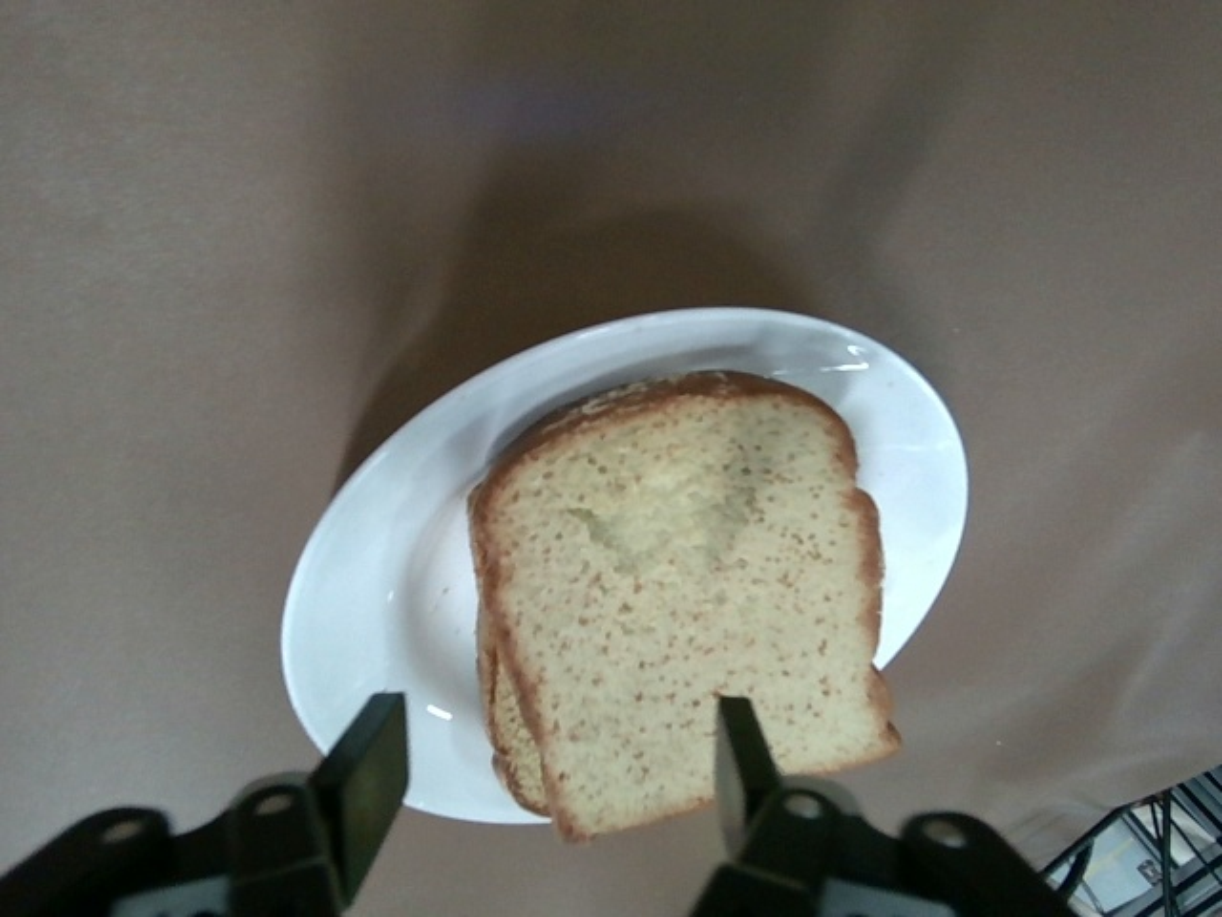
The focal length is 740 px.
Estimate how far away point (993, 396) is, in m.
0.265
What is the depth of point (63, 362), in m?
0.174
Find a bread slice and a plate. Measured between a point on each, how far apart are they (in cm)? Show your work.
Bread slice: pixel (676, 545), depth ~ 20.2 cm
Plate: pixel (379, 606), depth ~ 21.7 cm
Offset across the image ~ 8.8 cm
Depth offset = 21.7 - 20.2 = 1.5 cm
Total distance = sqrt(offset across the image**2 + depth offset**2) = sqrt(8.8**2 + 1.5**2) = 8.9 cm
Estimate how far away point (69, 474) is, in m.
0.191
